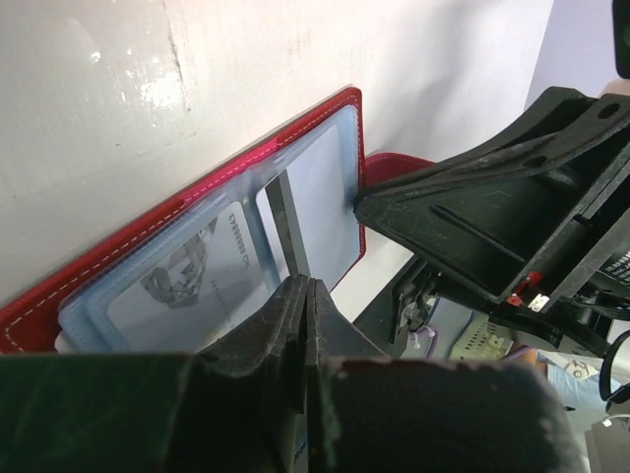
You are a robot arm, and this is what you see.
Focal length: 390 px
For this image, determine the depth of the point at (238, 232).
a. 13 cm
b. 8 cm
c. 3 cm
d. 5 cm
a
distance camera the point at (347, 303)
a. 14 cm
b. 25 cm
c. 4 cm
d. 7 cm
b
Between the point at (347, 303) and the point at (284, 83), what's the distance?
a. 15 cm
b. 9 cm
a
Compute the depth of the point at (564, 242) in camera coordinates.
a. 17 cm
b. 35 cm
a
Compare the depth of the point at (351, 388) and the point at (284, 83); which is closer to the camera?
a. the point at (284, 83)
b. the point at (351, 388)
b
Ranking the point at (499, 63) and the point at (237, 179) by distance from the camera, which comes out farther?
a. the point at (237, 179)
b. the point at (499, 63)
b
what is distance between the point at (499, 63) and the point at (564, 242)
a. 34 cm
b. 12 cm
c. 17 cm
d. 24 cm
d
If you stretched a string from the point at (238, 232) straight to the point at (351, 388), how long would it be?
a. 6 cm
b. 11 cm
b
